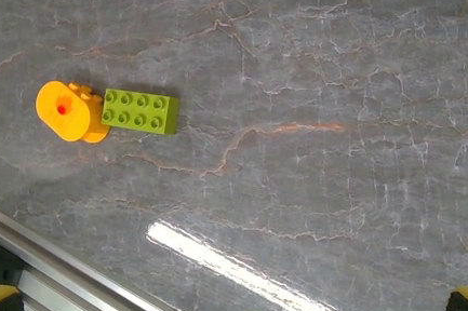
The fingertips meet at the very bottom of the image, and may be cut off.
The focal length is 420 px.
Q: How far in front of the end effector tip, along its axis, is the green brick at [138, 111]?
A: 26 centimetres more.
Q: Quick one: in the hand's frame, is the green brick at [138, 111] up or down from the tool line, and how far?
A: Move 6 centimetres down.
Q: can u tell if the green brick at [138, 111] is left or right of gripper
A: Left, as far as I can tell.
